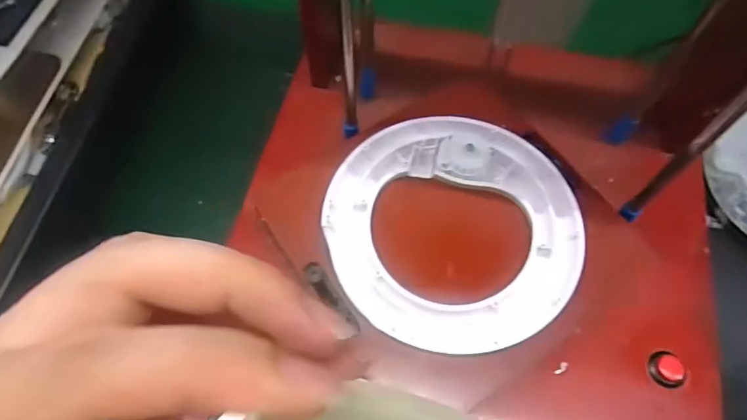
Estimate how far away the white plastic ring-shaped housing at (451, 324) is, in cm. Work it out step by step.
Edges: (322, 233), (584, 233)
True size: about 13.8 cm
Apparent size = 584 - 322 = 262 px
Focal length: about 500 px
Distance from the camera = focal length * true size / apparent size = 500 * 13.8 / 262 = 26.3 cm
